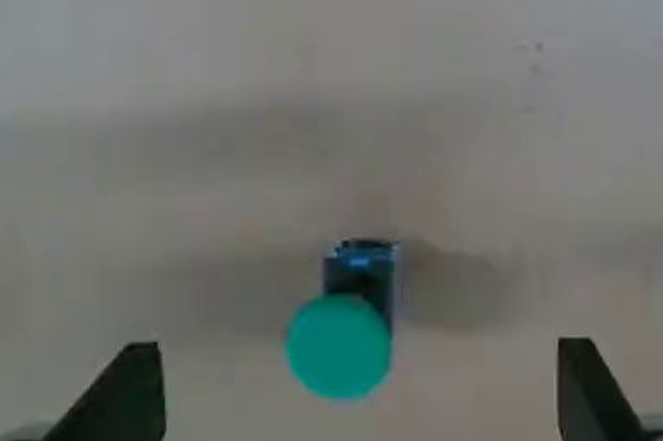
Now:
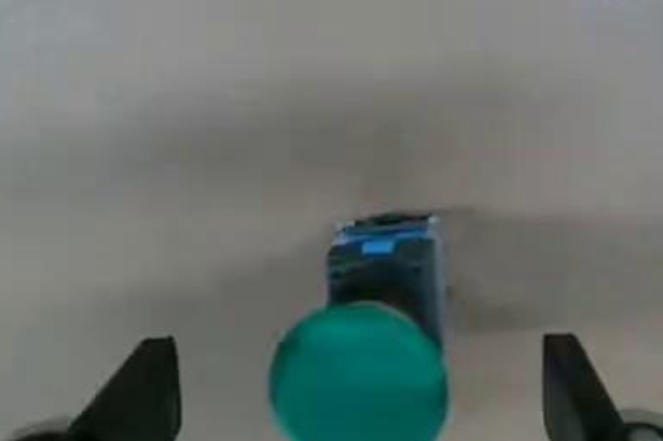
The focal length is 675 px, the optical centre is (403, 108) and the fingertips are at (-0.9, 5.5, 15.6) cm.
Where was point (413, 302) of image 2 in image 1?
[380, 300]
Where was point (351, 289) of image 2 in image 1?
[339, 285]
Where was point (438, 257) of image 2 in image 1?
[395, 273]
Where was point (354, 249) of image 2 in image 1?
[343, 261]
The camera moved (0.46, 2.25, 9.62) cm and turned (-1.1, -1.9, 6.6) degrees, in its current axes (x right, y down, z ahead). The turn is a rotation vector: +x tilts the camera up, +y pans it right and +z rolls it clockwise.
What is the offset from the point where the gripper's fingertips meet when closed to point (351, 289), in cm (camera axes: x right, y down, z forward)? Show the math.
In image 1: (339, 285)
Lens distortion: small
With the camera's turn undone = (339, 285) rotated by (1.1, 1.9, -6.6) degrees = (382, 276)
Shift in x = 382 - 351 = 31 px
Pixels from centre = 382 - 403 = -21 px
Depth = (focal length * move right - pixels from centre * move ahead) / shift = (675 * 0.46 - (-21) * 9.62) / 31 = (310.5 - (-202.02)) / 31 = 512.52 / 31 = 16.5 cm
Right of the camera = (x - centre x) * depth / focal length = (351 - 403) * 16.5 / 675 = -1.3 cm
Down from the camera = (y - centre y) * depth / focal length = (289 - 108) * 16.5 / 675 = 4.4 cm
From the fingertips = (right, down, depth) - fingertips = (-1.3, 4.4, 16.5) - (-0.9, 5.5, 15.6) = (-0.4, -1.1, 0.9) cm
Would the fingertips close on that exact spot? maybe
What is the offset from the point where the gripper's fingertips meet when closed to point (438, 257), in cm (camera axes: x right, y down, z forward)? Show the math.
In image 1: (395, 273)
Lens distortion: small
With the camera's turn undone = (395, 273) rotated by (1.1, 1.9, -6.6) degrees = (436, 258)
Shift in x = 436 - 438 = -2 px, too small to triangulate
Estimated depth: about 20.1 cm
Right of the camera = (x - centre x) * depth / focal length = (438 - 403) * 20.1 / 675 = 1.0 cm
Down from the camera = (y - centre y) * depth / focal length = (257 - 108) * 20.1 / 675 = 4.4 cm
From the fingertips = (right, down, depth) - fingertips = (1.0, 4.4, 20.1) - (-0.9, 5.5, 15.6) = (1.9, -1.1, 4.5) cm
Would the fingertips close on that exact spot? no
